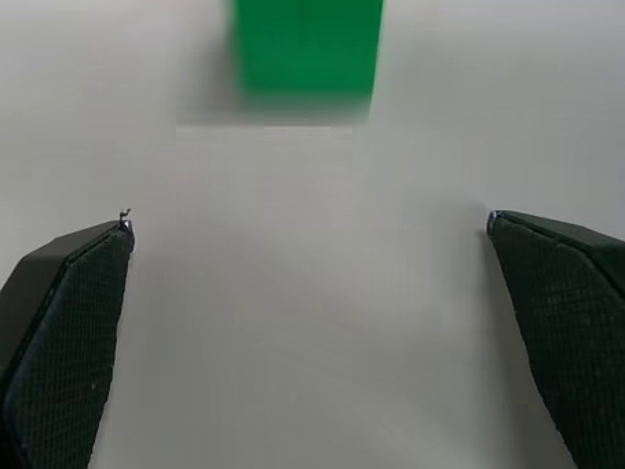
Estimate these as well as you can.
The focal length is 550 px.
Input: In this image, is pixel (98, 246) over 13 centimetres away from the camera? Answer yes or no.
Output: no
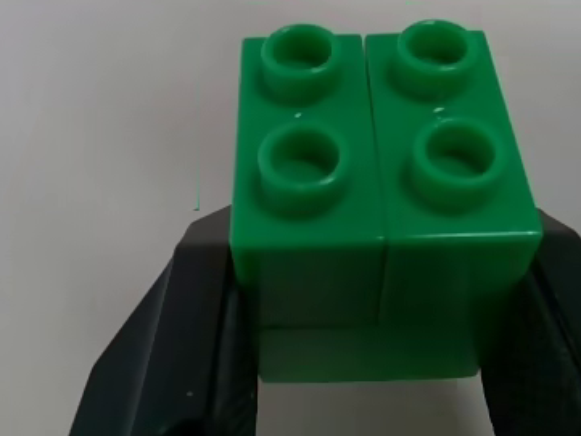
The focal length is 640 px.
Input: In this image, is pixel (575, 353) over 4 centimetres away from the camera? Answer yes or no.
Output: yes
